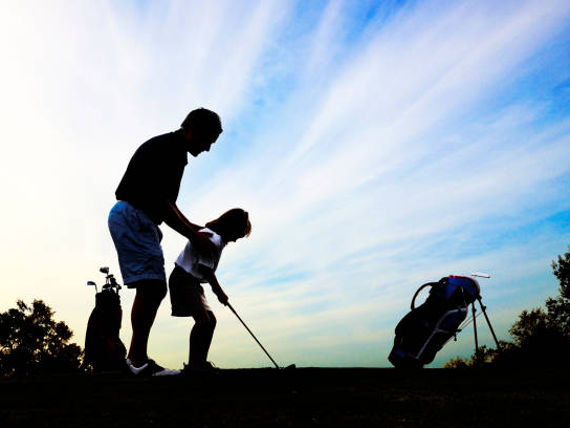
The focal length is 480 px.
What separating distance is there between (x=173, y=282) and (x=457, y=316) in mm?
3634

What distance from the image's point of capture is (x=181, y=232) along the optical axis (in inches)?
180

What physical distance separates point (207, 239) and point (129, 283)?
87 cm

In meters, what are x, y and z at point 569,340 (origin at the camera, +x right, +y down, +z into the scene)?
(17.56, 7.80, 29.56)

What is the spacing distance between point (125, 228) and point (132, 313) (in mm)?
773

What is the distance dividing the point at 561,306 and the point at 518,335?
5328 mm

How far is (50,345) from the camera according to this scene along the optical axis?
1198 inches

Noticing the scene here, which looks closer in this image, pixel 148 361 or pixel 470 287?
pixel 148 361

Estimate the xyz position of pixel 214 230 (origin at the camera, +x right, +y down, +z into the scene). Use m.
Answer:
(-0.76, 0.18, 5.19)

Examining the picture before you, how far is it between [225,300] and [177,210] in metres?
1.24

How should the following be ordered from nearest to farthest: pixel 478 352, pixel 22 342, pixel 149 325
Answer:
pixel 149 325 < pixel 478 352 < pixel 22 342

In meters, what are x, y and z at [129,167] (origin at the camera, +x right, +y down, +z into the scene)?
(-1.47, -0.44, 4.55)

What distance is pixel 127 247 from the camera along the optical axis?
4384 mm

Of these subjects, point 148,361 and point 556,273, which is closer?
point 148,361

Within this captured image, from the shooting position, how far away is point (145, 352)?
4477 millimetres

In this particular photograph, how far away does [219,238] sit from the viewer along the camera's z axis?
5.03m

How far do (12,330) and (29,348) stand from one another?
1.68 m

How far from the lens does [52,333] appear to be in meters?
30.7

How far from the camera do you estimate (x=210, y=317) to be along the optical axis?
5075 mm

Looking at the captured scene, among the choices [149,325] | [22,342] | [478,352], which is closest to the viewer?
[149,325]

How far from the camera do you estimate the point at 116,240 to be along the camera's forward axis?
4.41m

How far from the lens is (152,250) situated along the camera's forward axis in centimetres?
440

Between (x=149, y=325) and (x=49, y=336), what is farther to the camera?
(x=49, y=336)
